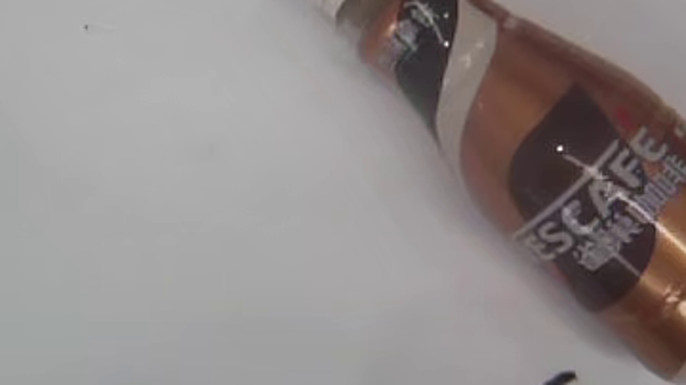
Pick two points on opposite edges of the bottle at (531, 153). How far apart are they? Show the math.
Real span ≈ 5.2 cm
Edges: (480, 208), (613, 66)
Span in the image = √((613 − 480)² + (208 − 66)²) = 195 px
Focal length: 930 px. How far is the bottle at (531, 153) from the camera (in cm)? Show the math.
Depth = focal length × real span / span in the image = 930 × 5.2 / 195 = 24.8 cm
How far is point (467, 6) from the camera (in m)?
0.25
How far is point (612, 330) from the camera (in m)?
0.27
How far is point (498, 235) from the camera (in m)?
0.29
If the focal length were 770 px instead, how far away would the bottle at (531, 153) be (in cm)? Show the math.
Depth = focal length × real span / span in the image = 770 × 5.2 / 195 = 20.5 cm
